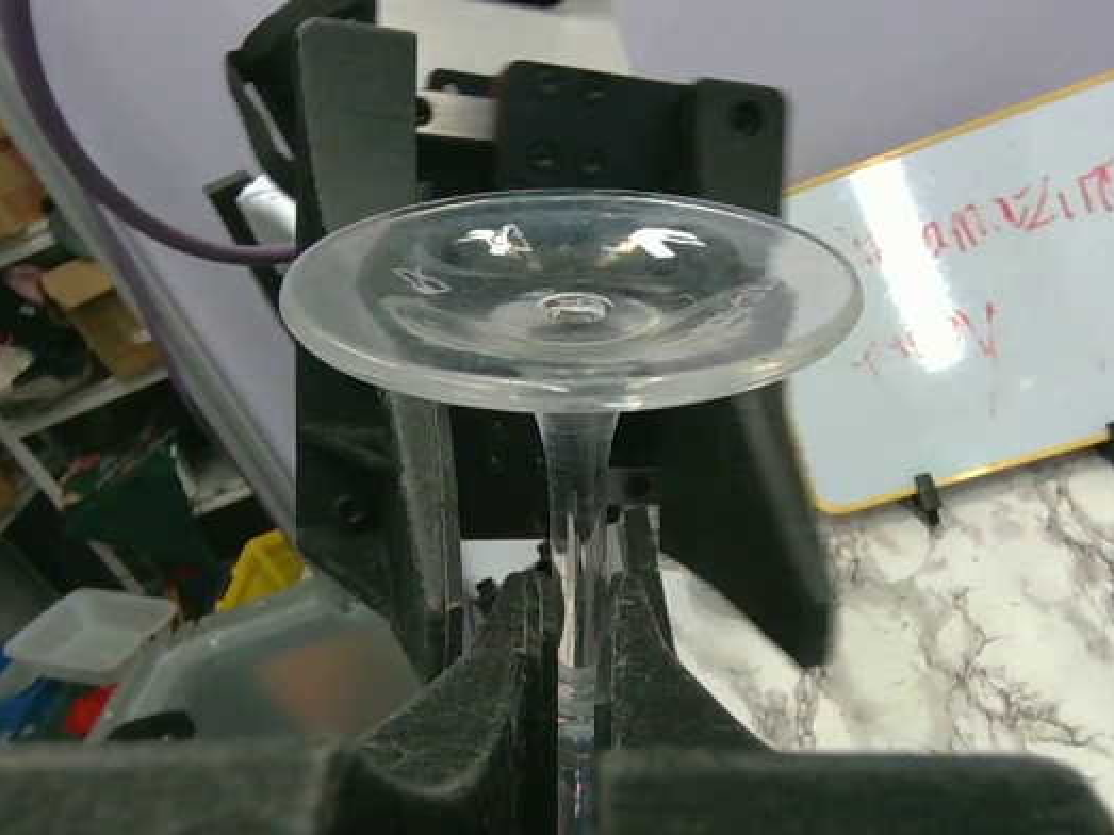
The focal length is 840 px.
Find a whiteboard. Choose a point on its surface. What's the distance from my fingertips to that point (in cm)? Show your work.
Where the fingertips would meet: at (585, 593), depth: about 14.9 cm
Whiteboard: at (1049, 295), depth: about 65.9 cm
Ahead = object depth - fingertip depth = 65.9 - 14.9 = 51.0 cm
Right of the fingertips: about 34.9 cm
Down from the fingertips: about -16.9 cm
Distance = sqrt(ahead^2 + right^2 + down^2) = sqrt(51.0^2 + 34.9^2 + (-16.9)^2) = 64.1 cm
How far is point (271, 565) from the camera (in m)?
2.449
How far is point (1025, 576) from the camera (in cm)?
59.4
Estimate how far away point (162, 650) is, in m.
0.963
